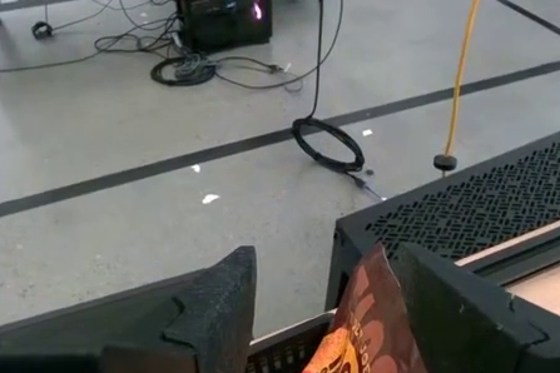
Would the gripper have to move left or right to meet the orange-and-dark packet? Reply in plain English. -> To bring the tool in line with the orange-and-dark packet, nudge it right.
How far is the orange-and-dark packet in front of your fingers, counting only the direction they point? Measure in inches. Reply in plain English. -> The approach-axis offset between the TCP and the orange-and-dark packet is 0.7 inches.
